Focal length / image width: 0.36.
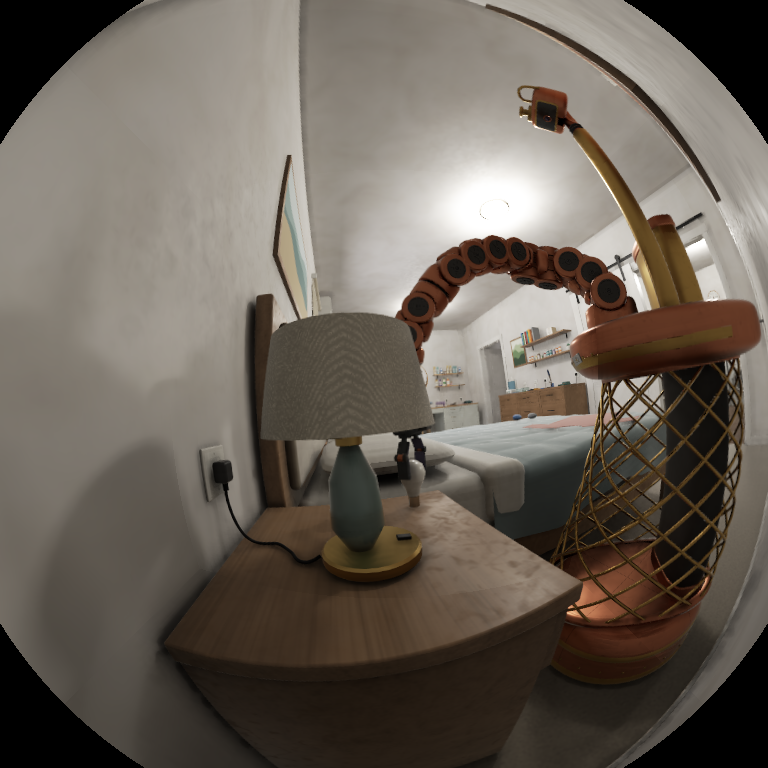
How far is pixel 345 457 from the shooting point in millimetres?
350

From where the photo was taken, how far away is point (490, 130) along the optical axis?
131.6cm

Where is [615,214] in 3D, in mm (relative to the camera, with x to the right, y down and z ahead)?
(2786, -2040, 1972)

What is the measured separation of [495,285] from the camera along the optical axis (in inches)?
168.41

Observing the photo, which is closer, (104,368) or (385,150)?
(104,368)

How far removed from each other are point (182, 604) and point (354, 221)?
3025mm

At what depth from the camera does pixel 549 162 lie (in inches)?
60.08

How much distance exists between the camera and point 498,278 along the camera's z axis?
157.65 inches

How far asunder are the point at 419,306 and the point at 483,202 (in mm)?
2541

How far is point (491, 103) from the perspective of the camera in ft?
3.466

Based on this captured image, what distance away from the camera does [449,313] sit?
5.652 metres

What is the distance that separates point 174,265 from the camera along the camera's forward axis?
27.4 centimetres

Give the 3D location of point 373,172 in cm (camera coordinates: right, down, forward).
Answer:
(-8.9, -178.5, 182.0)

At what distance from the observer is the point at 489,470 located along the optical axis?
731 millimetres

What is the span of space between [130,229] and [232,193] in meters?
0.381

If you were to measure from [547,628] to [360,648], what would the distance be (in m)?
0.213

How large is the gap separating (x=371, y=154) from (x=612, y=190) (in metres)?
1.958

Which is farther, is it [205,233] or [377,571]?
[205,233]

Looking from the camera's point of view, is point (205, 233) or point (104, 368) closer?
point (104, 368)

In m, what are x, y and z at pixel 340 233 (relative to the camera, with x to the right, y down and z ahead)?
(-0.480, -1.659, 2.669)

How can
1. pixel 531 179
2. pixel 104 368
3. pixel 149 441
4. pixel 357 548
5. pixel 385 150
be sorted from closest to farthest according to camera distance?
pixel 104 368 < pixel 149 441 < pixel 357 548 < pixel 385 150 < pixel 531 179

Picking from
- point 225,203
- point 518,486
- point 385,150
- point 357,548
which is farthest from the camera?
point 385,150

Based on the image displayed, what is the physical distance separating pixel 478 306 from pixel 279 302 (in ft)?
16.546
